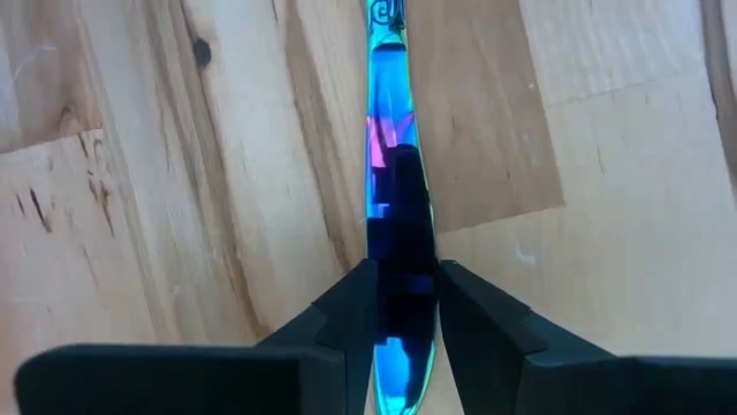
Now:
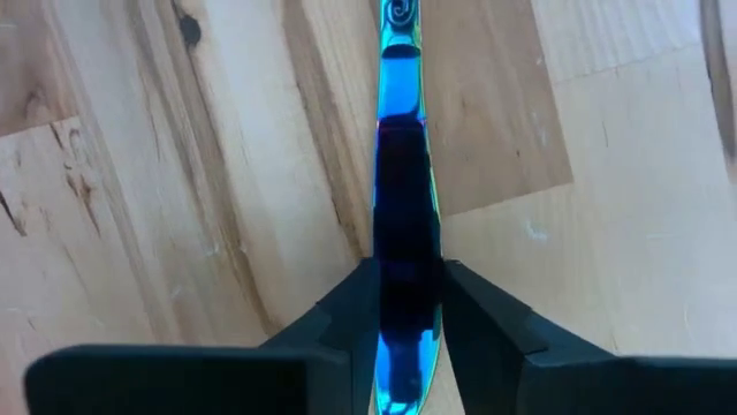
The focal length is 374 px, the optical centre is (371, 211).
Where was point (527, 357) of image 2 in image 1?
on the gripper
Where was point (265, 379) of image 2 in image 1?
on the gripper
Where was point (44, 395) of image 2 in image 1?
on the gripper
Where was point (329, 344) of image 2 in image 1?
on the gripper
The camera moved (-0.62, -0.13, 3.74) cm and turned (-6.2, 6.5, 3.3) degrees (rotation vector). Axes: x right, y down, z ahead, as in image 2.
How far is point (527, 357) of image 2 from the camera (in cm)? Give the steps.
Match in image 1: it moves with the camera, so can't triangulate
Depth by eye ≈ 5.5 cm
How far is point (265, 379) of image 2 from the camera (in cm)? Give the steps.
Match in image 1: it moves with the camera, so can't triangulate
Depth by eye ≈ 3.5 cm
